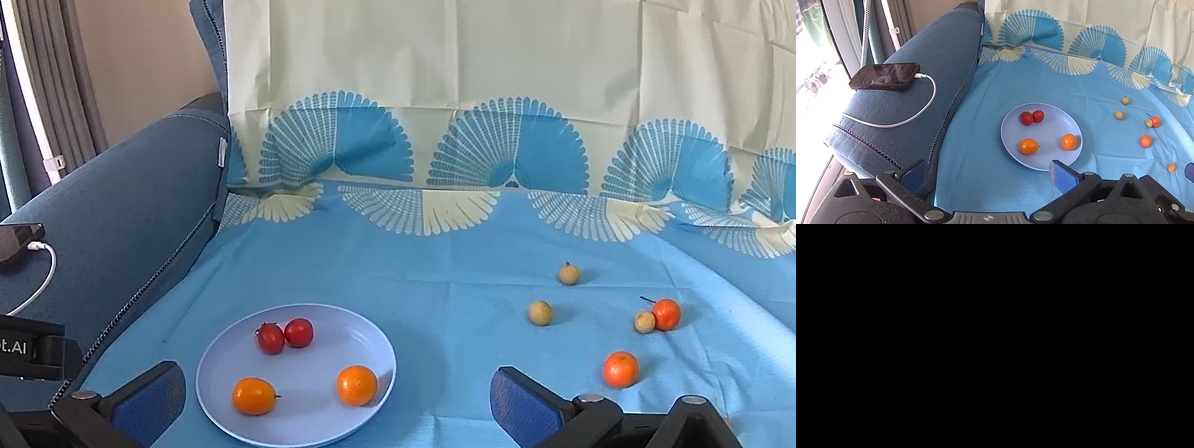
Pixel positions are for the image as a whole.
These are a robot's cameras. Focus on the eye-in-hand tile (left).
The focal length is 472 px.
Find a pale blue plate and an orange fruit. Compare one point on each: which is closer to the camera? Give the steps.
Pale blue plate: at (218, 371), depth ≈ 46.3 cm
Orange fruit: at (620, 368), depth ≈ 39.1 cm
Compare the depths: 39.1 < 46.3
Answer: orange fruit
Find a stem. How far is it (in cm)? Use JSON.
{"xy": [647, 299], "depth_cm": 49.5}
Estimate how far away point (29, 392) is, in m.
0.366
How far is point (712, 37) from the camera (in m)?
0.537
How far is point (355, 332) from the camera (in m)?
0.500
